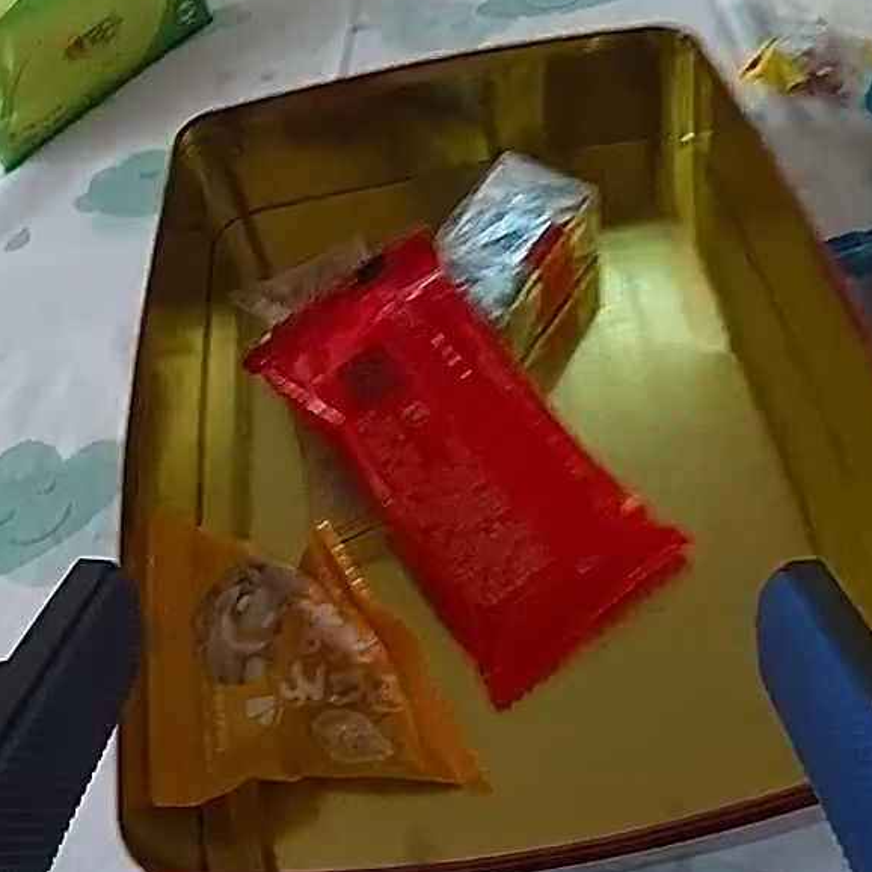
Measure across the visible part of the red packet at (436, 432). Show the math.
Physical size: about 11.0 cm
Edge pixels: (325, 295), (597, 630)
Size in the image = sqrt((597 - 325)^2 + (630 - 295)^2) = 432 px
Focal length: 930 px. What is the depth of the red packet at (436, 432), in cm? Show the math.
Depth = focal length * physical size / size in the image = 930 * 11.0 / 432 = 23.7 cm
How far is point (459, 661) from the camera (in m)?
0.216
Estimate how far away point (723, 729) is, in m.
0.195
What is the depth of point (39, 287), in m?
0.328
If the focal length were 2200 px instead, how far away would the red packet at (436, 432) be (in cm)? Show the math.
Depth = focal length * physical size / size in the image = 2200 * 11.0 / 432 = 56.0 cm
